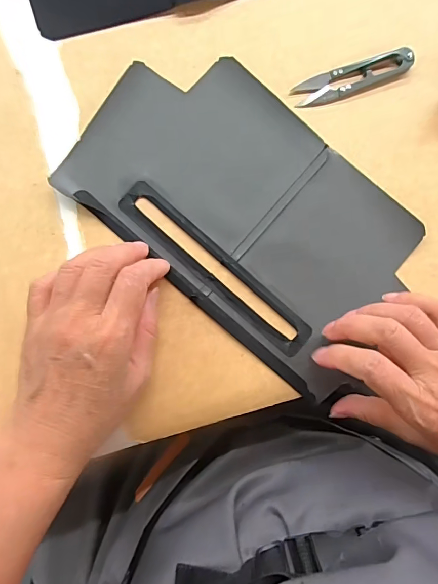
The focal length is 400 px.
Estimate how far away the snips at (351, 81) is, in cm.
32.3
